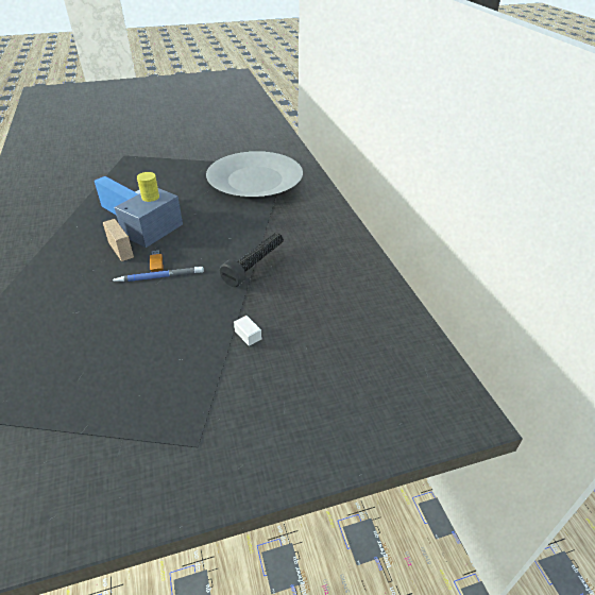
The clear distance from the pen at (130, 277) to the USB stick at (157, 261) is 0.7 centimetres.
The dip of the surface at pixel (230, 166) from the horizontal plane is 21 degrees.
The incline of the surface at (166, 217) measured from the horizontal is 90 degrees.
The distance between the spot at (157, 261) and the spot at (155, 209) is 8.8 centimetres.
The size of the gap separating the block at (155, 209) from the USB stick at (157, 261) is 2.2 centimetres.
